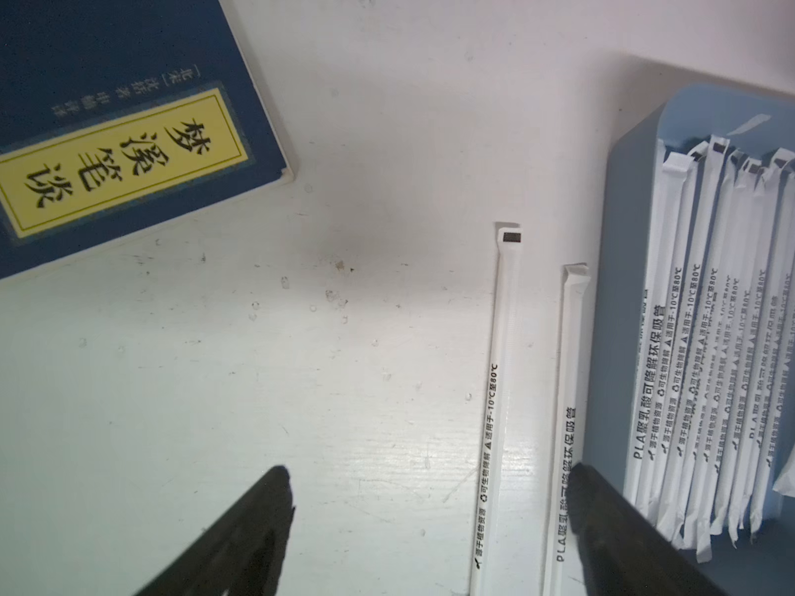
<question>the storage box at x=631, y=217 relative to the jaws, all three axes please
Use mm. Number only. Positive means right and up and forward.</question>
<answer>101, 42, 112</answer>
